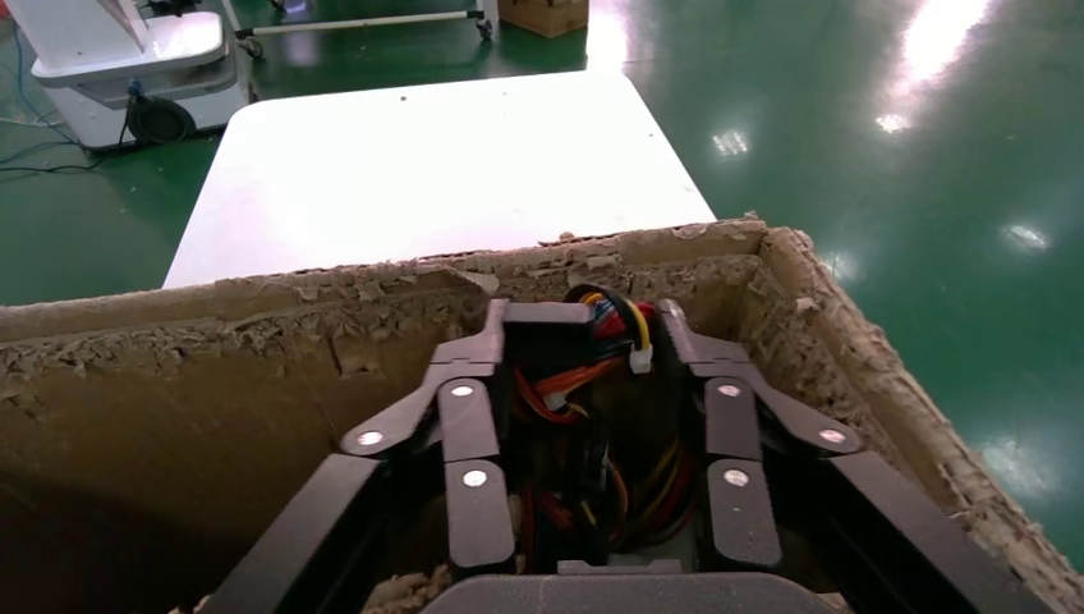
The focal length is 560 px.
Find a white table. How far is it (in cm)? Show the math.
Pixel: (435, 154)
Edges: (198, 196), (668, 142)
Size in the image = √((668 - 198)² + (196 - 142)²) = 473 px
True size ≈ 56.9 cm
Distance = focal length · true size / size in the image = 560 · 56.9 / 473 = 67.4 cm
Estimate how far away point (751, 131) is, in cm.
204.3
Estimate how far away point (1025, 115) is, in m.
2.108
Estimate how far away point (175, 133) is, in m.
1.995
